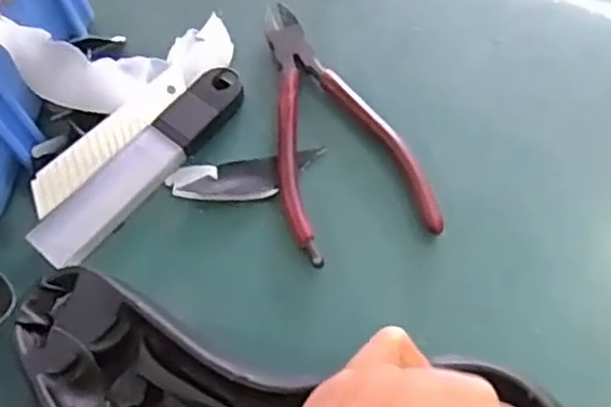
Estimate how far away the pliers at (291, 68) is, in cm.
36.3
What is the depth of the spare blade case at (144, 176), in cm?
35.2
